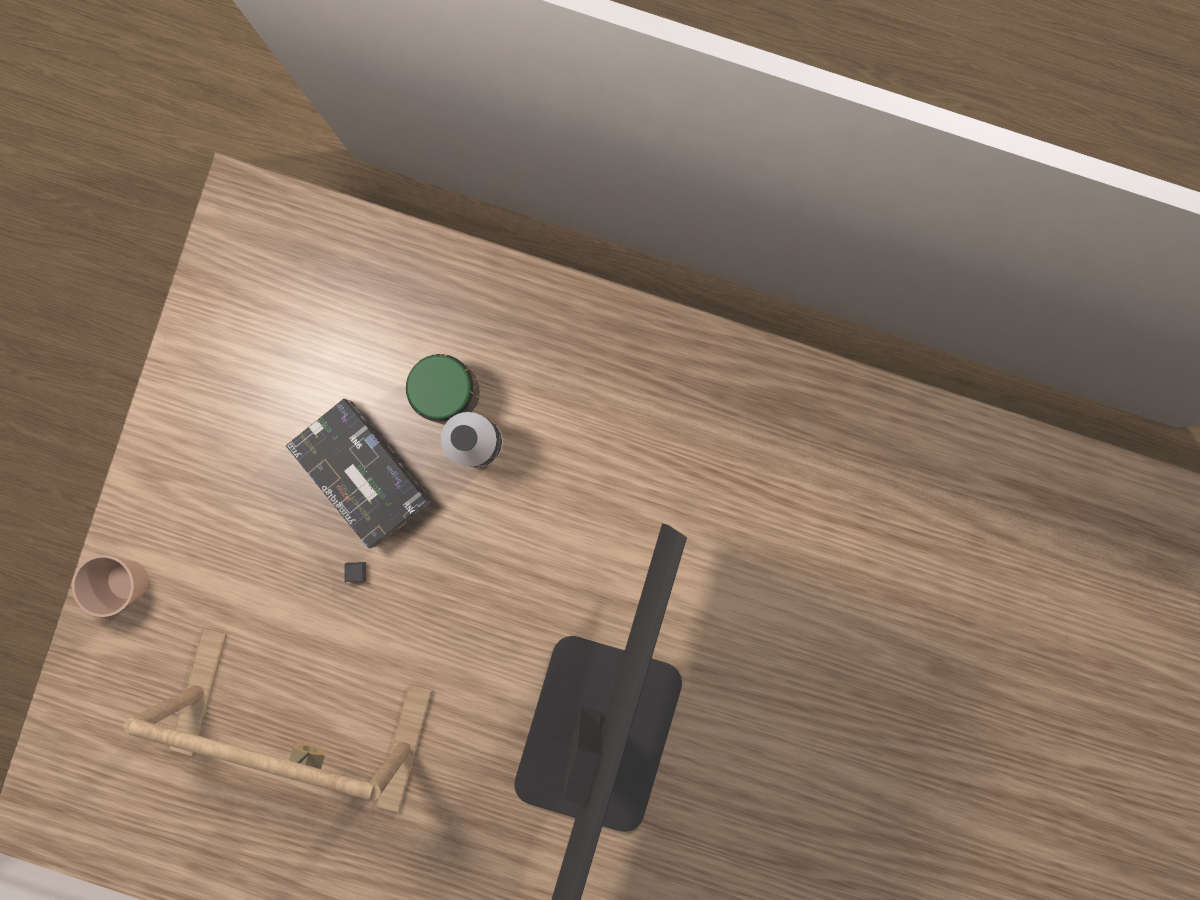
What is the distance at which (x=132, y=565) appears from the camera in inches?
66.13

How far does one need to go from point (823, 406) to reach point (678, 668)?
382 mm

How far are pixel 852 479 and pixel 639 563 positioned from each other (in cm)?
29.3

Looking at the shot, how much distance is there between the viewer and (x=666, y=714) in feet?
5.636

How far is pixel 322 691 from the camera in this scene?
5.671 ft

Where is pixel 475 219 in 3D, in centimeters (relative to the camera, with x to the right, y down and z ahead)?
(-22.8, -42.3, 248.9)

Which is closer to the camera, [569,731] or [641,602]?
[641,602]

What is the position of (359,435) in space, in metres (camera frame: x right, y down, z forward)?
(-0.297, -0.018, 1.676)

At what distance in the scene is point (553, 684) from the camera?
5.639ft

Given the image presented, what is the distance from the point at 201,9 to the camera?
2498mm

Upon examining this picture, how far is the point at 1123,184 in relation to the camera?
1.294m

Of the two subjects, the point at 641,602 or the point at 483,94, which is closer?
the point at 641,602

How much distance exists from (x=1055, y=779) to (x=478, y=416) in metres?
0.865

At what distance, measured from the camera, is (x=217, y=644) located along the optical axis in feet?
5.637

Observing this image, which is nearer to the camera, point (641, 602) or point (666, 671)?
point (641, 602)

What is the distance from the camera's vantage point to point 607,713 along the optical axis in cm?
157.2

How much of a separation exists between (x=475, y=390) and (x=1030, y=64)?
1404 mm
